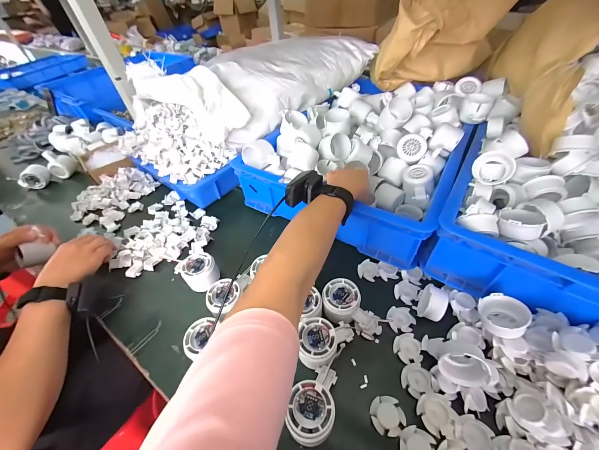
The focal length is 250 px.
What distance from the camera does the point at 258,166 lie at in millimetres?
528

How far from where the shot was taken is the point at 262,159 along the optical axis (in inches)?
20.50

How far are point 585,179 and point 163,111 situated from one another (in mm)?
860

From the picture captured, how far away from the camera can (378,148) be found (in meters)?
0.586

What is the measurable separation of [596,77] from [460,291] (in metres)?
0.516

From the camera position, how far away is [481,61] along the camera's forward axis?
2.478ft

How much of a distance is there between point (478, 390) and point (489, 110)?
1.779ft

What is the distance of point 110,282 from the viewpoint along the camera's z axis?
1.611 ft

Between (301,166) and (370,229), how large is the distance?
0.193m

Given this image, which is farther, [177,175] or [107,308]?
[177,175]

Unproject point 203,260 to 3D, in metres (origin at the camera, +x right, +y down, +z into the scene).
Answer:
(-0.174, 0.065, 0.459)

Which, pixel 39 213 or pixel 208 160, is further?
pixel 39 213

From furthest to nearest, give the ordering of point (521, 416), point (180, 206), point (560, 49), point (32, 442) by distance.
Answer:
1. point (180, 206)
2. point (560, 49)
3. point (32, 442)
4. point (521, 416)

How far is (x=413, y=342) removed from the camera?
372 mm

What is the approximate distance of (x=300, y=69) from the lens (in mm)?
646

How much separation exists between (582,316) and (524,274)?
0.289 feet

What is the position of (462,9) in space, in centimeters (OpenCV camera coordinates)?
(37.8, -50.0, 58.4)

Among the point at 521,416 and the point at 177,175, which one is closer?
the point at 521,416

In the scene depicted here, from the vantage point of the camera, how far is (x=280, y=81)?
62.5cm

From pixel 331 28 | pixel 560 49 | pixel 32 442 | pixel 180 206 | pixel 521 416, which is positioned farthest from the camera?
pixel 331 28

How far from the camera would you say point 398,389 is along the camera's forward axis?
33.9 cm

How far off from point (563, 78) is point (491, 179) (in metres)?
0.169

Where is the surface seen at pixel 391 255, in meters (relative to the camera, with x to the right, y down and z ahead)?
(0.168, 0.056, 0.460)
